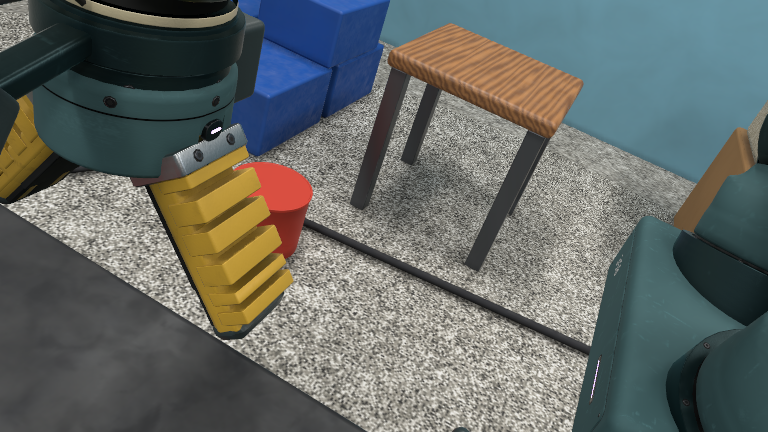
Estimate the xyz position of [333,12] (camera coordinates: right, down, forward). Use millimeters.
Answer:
(-210, -847, 2459)

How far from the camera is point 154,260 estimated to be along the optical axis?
5.805 feet

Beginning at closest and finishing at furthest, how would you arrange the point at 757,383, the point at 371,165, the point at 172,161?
the point at 172,161, the point at 757,383, the point at 371,165

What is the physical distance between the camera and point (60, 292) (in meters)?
0.52

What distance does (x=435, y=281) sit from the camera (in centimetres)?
202.6

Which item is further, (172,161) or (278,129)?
(278,129)

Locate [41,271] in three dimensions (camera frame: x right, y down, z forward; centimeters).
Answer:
(-31.0, 5.0, 53.5)

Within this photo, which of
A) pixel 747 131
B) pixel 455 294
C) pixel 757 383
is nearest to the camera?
pixel 757 383

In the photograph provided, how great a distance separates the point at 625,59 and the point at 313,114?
6.271 feet

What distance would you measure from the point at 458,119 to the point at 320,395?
208.3 centimetres

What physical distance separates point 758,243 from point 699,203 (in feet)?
7.68

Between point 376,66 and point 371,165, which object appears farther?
point 376,66

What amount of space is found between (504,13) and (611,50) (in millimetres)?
664

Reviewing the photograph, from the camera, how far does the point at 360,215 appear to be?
2.26 m

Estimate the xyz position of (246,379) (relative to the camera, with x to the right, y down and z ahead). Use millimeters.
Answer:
(-117, 140, 505)

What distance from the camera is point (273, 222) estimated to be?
5.908 feet

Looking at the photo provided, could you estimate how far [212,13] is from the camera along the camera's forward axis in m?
0.21

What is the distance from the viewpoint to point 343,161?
255.4 centimetres

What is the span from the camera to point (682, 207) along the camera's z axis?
2.95 m

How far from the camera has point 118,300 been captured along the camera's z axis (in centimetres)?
53.4

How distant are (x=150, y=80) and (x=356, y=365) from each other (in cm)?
154.6

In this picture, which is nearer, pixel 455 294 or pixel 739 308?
pixel 739 308

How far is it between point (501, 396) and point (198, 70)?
168.5cm
